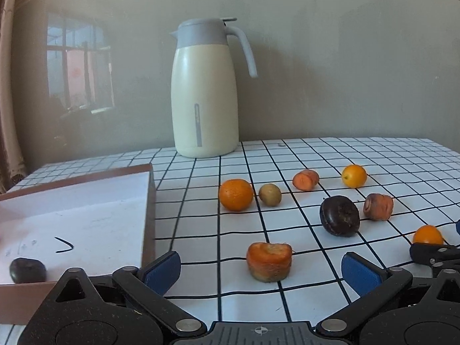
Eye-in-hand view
1. To focus on the cream thermos jug instead of the yellow-orange round fruit located at (236, 193), should a photographer set the lens nearer or farther?
A: farther B: nearer
A
2. With fake shallow focus locked on the nearest part of the scene, which of the cream thermos jug or the yellow-orange round fruit located at (236, 193) would look softer?
A: the yellow-orange round fruit B: the cream thermos jug
B
3. In a Cartesian frame with y pointing up over the image, would subtracting the y of the yellow-orange round fruit located at (236, 193) from the y of the cream thermos jug give a positive or negative number?
A: negative B: positive
B
